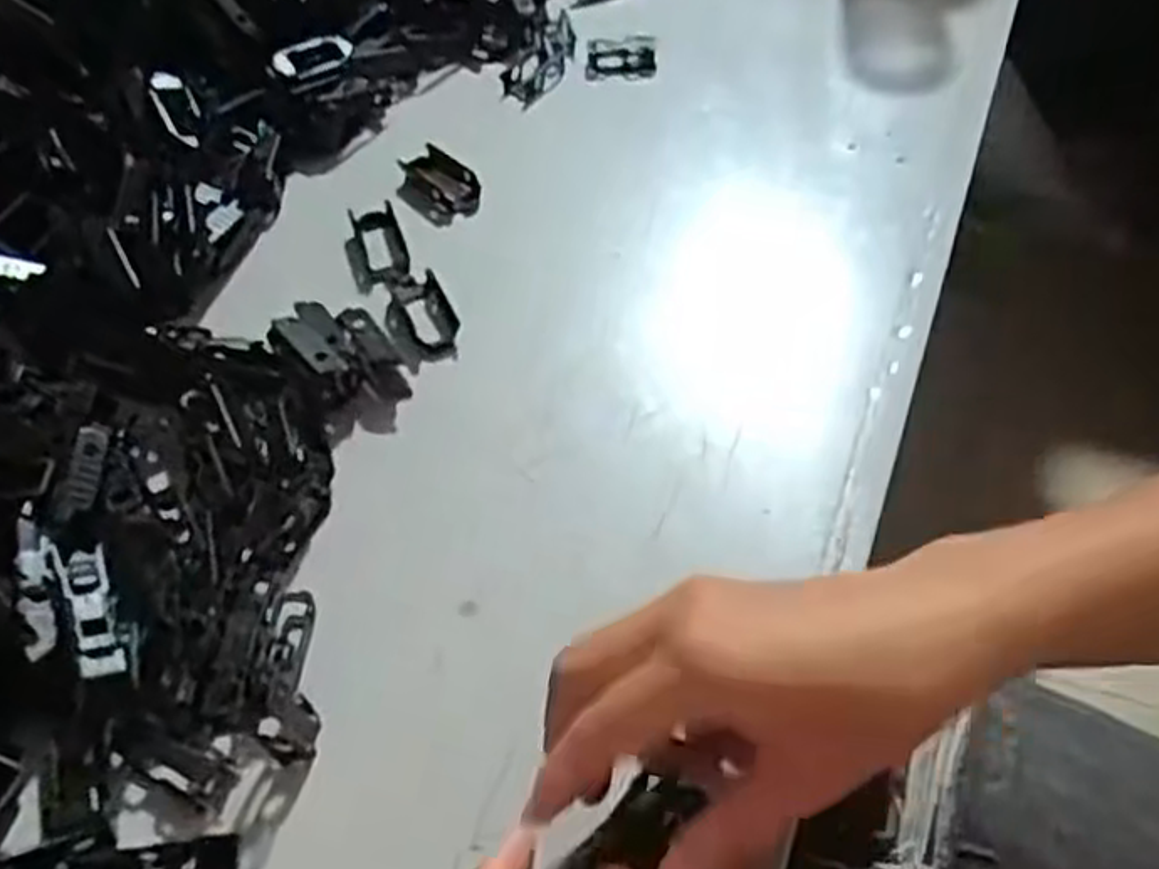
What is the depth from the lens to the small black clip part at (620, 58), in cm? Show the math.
Edge pixels: (585, 60), (656, 58)
Physical size across the line of sight ~ 4.1 cm
Size in the image = sqrt((656 - 585)**2 + (60 - 58)**2) = 71 px
Focal length ~ 1110 px
Distance from the camera = focal length * physical size / size in the image = 1110 * 4.1 / 71 = 64.1 cm
